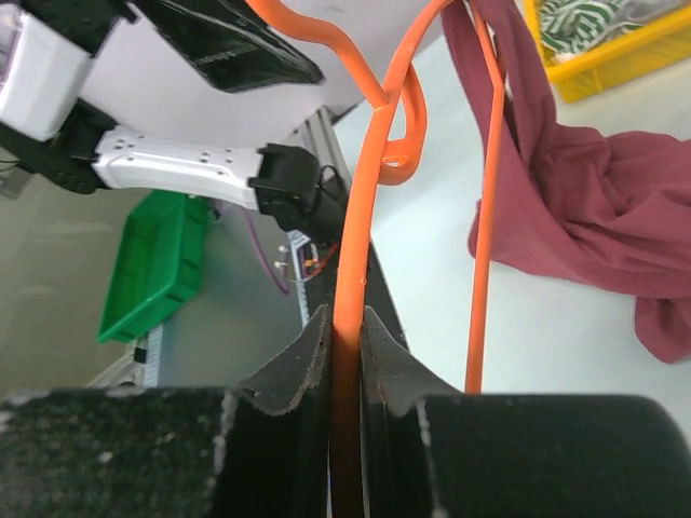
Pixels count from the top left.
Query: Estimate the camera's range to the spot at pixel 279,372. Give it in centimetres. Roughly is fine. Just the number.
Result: 9
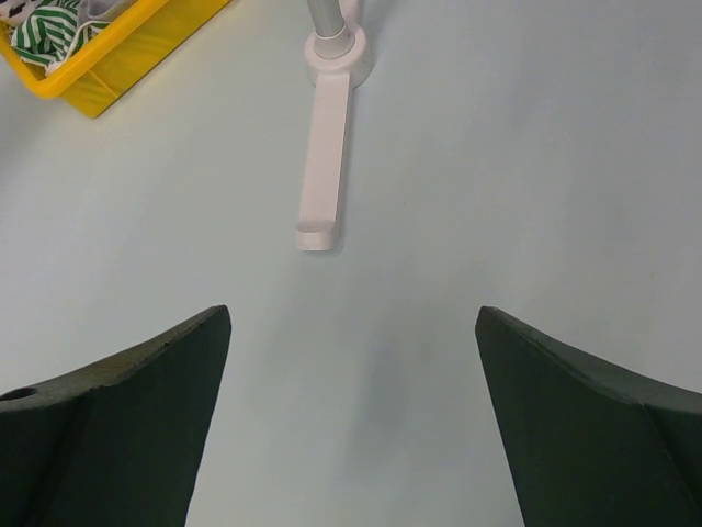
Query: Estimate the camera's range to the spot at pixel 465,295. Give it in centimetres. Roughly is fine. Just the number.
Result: 30
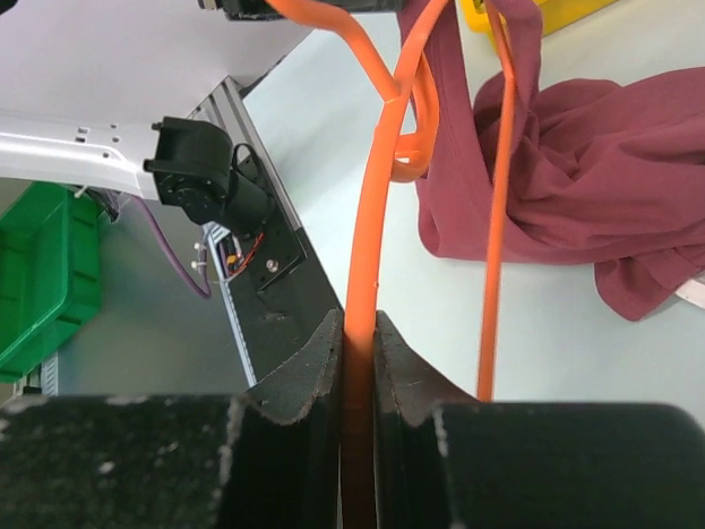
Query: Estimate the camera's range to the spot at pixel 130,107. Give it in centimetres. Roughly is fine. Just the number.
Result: 70
